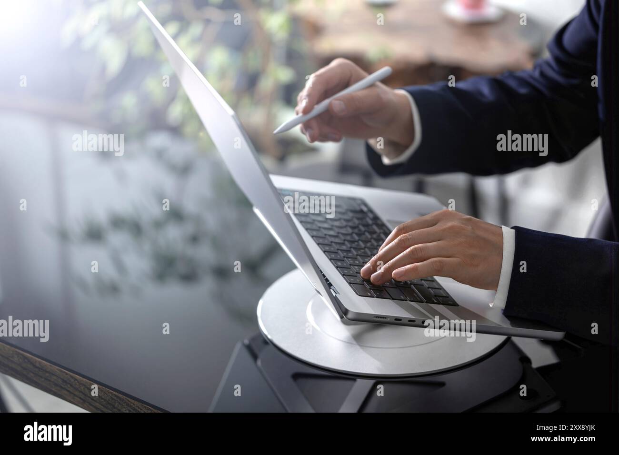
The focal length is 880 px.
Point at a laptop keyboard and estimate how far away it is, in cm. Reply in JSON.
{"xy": [360, 249], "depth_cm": 92.9}
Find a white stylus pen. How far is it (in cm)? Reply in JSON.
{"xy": [326, 102], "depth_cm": 104.6}
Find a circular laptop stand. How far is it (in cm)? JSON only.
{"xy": [358, 341], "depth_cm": 82.8}
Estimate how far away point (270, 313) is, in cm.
87.0
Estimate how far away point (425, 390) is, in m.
0.799
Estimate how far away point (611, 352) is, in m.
0.873
